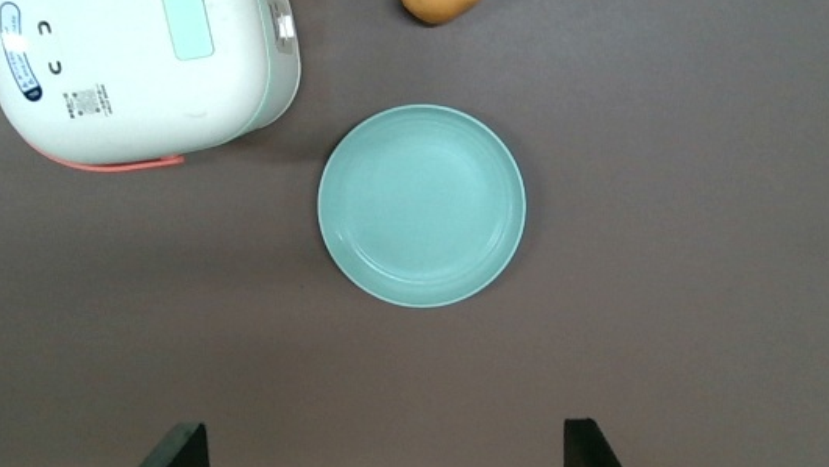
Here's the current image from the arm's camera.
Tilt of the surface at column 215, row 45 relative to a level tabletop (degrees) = 18
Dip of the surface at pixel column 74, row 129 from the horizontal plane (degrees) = 19
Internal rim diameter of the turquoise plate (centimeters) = 18.4
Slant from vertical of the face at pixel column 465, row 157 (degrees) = 81
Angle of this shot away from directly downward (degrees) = 14
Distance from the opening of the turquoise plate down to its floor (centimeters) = 1.3
